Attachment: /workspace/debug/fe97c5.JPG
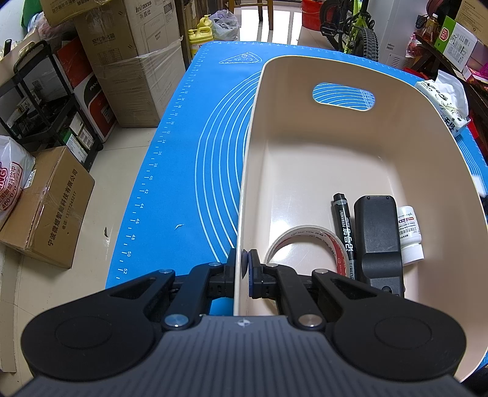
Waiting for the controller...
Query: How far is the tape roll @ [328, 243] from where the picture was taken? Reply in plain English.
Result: Roughly 8.5 inches.
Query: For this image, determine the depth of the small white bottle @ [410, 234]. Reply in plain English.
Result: Around 7.5 inches.
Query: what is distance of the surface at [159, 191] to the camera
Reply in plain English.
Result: The depth is 10.0 inches.
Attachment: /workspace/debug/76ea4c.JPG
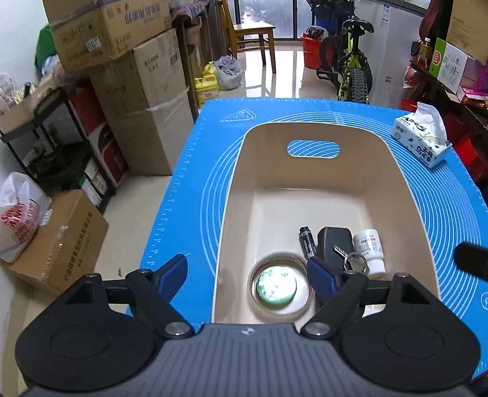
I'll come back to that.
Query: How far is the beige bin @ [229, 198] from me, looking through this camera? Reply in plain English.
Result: 9.5 inches or so.
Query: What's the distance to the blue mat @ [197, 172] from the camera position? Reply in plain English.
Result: About 17.0 inches from the camera.
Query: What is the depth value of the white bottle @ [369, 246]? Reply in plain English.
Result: 10.6 inches, roughly.
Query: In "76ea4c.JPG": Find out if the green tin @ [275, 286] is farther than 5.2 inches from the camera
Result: Yes
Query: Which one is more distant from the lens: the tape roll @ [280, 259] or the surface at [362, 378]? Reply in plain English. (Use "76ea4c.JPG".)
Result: That's the tape roll @ [280, 259].
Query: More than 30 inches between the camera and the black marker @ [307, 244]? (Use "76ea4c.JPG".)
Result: No
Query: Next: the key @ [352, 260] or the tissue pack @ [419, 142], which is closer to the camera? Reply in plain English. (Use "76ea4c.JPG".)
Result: Closer: the key
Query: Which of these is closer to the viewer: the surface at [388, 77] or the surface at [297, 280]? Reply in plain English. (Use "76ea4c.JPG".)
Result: The surface at [297, 280] is closer.
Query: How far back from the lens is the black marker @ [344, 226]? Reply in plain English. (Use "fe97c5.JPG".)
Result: Somewhere near 8.5 inches.
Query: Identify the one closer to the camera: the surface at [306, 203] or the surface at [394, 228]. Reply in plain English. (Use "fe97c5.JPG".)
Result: The surface at [394, 228] is closer to the camera.
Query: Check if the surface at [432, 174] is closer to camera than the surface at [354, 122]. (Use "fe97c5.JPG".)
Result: Yes
